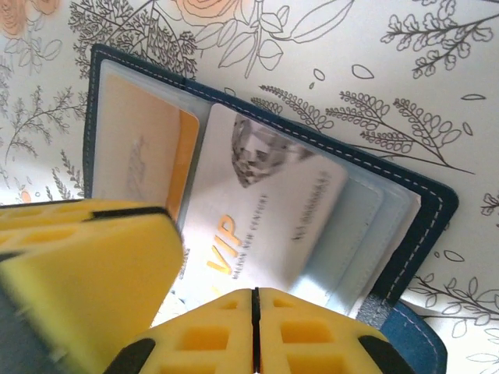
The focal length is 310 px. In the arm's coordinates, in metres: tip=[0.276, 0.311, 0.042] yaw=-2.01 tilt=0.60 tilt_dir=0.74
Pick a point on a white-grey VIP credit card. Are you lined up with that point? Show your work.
White-grey VIP credit card: at (273, 202)
Spot straight below the gripper: (279, 279)
Error right in the image ≈ -0.002 m
Error up in the image ≈ 0.028 m
Image right, in the arm's axes = (cos(yaw), sin(yaw)) = (cos(-2.01), sin(-2.01)) = (-0.425, -0.905)
Image up, in the arm's axes = (-sin(yaw), cos(yaw)) = (0.905, -0.425)
Move = error right × image right + error up × image up = -0.002 × (-0.425, -0.905) + 0.028 × (0.905, -0.425) = (0.026, -0.010) m
Target = tip + move = (0.276, 0.311) + (0.026, -0.010) = (0.302, 0.301) m
Length of the move = √(0.026² + (-0.010)²) = 0.028 m
Lined up (within 0.02 m)? 0.028 ≥ 0.02, so no
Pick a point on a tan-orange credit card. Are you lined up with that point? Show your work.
Tan-orange credit card: at (141, 152)
Spot straight below the gripper: (279, 279)
Error right in the image ≈ -0.071 m
Error up in the image ≈ 0.042 m
Image right, in the arm's axes = (cos(yaw), sin(yaw)) = (cos(-2.01), sin(-2.01)) = (-0.425, -0.905)
Image up, in the arm's axes = (-sin(yaw), cos(yaw)) = (0.905, -0.425)
Move = error right × image right + error up × image up = -0.071 × (-0.425, -0.905) + 0.042 × (0.905, -0.425) = (0.068, 0.046) m
Target = tip + move = (0.276, 0.311) + (0.068, 0.046) = (0.344, 0.357) m
Length of the move = √(0.068² + 0.046²) = 0.082 m
Lined up (within 0.02 m)? 0.082 ≥ 0.02, so no
